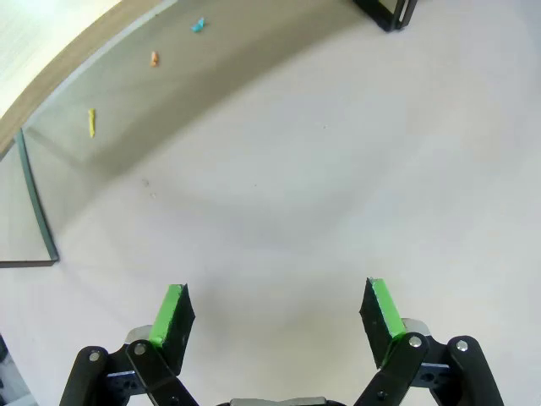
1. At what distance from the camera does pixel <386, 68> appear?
About 0.243m.
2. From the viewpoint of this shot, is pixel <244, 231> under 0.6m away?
Yes.
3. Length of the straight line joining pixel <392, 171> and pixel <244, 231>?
About 0.130m.
